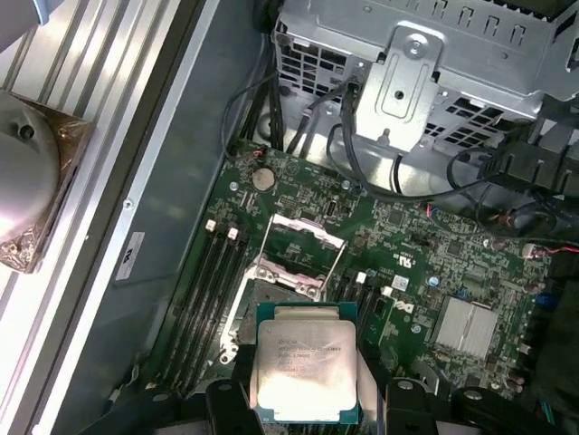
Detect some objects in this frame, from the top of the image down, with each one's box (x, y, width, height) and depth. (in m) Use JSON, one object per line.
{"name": "silver heat sink", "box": [274, 0, 305, 151], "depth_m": 0.246}
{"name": "black cable", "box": [220, 71, 58, 90], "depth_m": 0.292}
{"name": "black cable", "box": [286, 78, 70, 76], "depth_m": 0.308}
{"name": "black cable", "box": [341, 89, 145, 114], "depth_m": 0.257}
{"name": "green motherboard", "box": [147, 142, 401, 256], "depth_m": 0.317}
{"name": "black ram slot", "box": [159, 233, 56, 148], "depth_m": 0.319}
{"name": "black ram slot", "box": [161, 234, 64, 148], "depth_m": 0.318}
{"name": "black ram slot", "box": [172, 239, 61, 147], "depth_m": 0.318}
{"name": "black ram slot", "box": [185, 241, 62, 149], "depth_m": 0.317}
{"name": "metal cpu socket", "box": [252, 306, 105, 116], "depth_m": 0.150}

